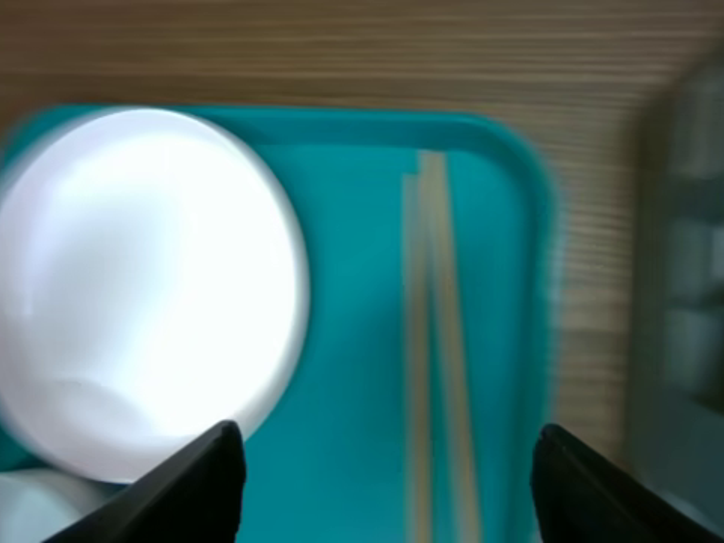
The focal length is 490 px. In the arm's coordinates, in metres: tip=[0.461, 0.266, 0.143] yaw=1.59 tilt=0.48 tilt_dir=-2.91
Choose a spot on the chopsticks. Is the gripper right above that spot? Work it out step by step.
Chopsticks: pixel (448, 332)
Where the gripper would land: (419, 353)
Error right in the picture ≈ 0.014 m
Error up in the picture ≈ 0.010 m
Picture right, in the arm's axes = (cos(yaw), sin(yaw)) = (cos(1.59), sin(1.59)) = (-0.019, 1.000)
Picture up, in the arm's axes = (-sin(yaw), cos(yaw)) = (-1.000, -0.019)
Move = error right × picture right + error up × picture up = 0.014 × (-0.019, 1.000) + 0.010 × (-1.000, -0.019) = (-0.010, 0.014) m
Target = tip + move = (0.461, 0.266) + (-0.010, 0.014) = (0.451, 0.280) m
Length of the move = √((-0.010)² + 0.014²) = 0.017 m
Lined up (within 0.02 m)? 0.017 < 0.02, so yes
